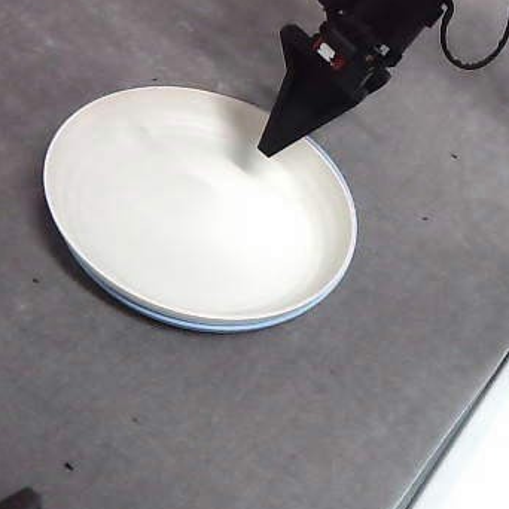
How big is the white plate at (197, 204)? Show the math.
Actual span ~ 20.4 cm
Edges: (46, 153), (348, 266)
Apparent span = sqrt((348 - 46)**2 + (266 - 153)**2) = 322 px
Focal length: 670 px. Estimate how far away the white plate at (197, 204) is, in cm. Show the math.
Distance = focal length * actual span / apparent span = 670 * 20.4 / 322 = 42.4 cm
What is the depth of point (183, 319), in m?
0.41
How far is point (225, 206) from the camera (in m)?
0.47
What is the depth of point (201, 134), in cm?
49.3
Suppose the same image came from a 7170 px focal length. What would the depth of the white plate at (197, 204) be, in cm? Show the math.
Distance = focal length * actual span / apparent span = 7170 * 20.4 / 322 = 454.2 cm
